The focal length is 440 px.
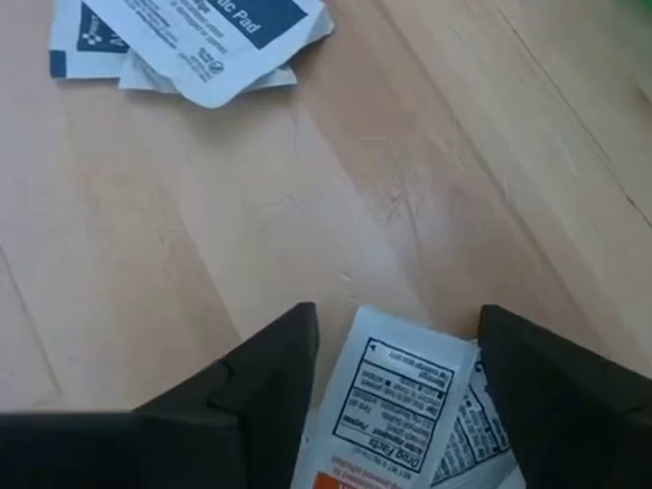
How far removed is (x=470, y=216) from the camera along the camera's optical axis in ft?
0.382

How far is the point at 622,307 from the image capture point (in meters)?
0.111

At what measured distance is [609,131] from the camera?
0.120m

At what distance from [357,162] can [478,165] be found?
33 millimetres

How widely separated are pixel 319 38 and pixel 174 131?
48 millimetres

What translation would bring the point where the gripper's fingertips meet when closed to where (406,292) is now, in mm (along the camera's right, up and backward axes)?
(3, 6, -5)

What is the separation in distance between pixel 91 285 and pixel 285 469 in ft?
0.225

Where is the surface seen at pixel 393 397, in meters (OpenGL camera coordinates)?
(0.017, -0.038, -0.108)

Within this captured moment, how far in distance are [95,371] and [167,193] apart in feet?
0.156

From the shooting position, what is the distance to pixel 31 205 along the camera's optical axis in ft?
0.392

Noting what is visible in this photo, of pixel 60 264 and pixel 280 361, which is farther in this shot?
pixel 60 264

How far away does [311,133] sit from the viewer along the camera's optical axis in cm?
12.1

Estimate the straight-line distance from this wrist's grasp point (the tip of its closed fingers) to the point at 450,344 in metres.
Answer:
0.015

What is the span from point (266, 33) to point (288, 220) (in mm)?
51

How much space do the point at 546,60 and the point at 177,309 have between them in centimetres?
12.4

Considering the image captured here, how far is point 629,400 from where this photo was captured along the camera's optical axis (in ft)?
0.194

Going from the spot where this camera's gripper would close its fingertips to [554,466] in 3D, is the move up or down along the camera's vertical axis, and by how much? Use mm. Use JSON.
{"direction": "down", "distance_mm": 19}

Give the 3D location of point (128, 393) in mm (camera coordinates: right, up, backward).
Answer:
(-48, -36, -111)

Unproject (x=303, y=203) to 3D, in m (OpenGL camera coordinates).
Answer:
(-0.006, 0.011, -0.118)

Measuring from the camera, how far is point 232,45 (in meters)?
0.119

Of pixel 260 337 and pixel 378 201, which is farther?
pixel 378 201

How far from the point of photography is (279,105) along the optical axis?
0.123 meters

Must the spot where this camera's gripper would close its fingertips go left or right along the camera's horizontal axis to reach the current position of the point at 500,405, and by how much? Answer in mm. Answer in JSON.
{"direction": "right", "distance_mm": 19}

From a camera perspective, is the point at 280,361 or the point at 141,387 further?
the point at 141,387

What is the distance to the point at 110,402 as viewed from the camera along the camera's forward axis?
0.110 meters
